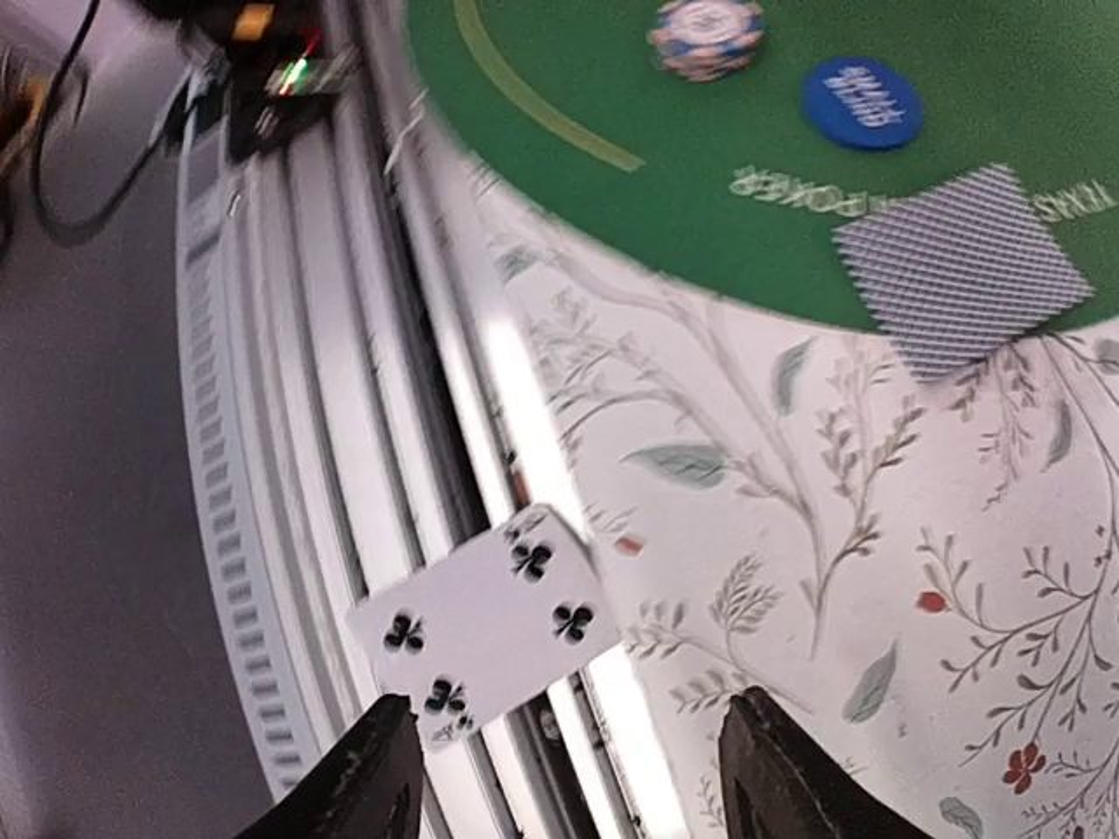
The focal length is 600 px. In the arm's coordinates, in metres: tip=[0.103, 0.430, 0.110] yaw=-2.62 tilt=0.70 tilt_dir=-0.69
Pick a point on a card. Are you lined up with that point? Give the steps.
Card: pixel (502, 619)
Going straight down, the gripper lands at: (654, 634)
Gap right in the picture: about -0.052 m
Gap up in the picture: about 0.004 m
Picture right, in the arm's axes = (cos(yaw), sin(yaw)) = (cos(-2.62), sin(-2.62)) = (-0.867, -0.498)
Picture up, in the arm's axes = (-sin(yaw), cos(yaw)) = (0.498, -0.867)
Move = gap right * picture right + gap up * picture up = -0.052 * (-0.867, -0.498) + 0.004 * (0.498, -0.867) = (0.047, 0.022) m
New position = tip + move = (0.103, 0.430) + (0.047, 0.022) = (0.150, 0.452) m
Distance to move = sqrt(0.047^2 + 0.022^2) = 0.052 m
Lined up (within 0.02 m)? 0.052 >= 0.02, so no
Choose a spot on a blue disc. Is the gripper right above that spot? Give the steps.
Blue disc: pixel (864, 105)
Going straight down, the gripper lands at: (654, 634)
Gap right in the picture: about 0.097 m
Gap up in the picture: about 0.185 m
Picture right, in the arm's axes = (cos(yaw), sin(yaw)) = (cos(-2.62), sin(-2.62)) = (-0.867, -0.498)
Picture up, in the arm's axes = (-sin(yaw), cos(yaw)) = (0.498, -0.867)
Move = gap right * picture right + gap up * picture up = 0.097 * (-0.867, -0.498) + 0.185 * (0.498, -0.867) = (0.008, -0.209) m
New position = tip + move = (0.103, 0.430) + (0.008, -0.209) = (0.111, 0.221) m
Distance to move = sqrt(0.008^2 + (-0.209)^2) = 0.209 m
Lined up (within 0.02 m)? 0.209 >= 0.02, so no
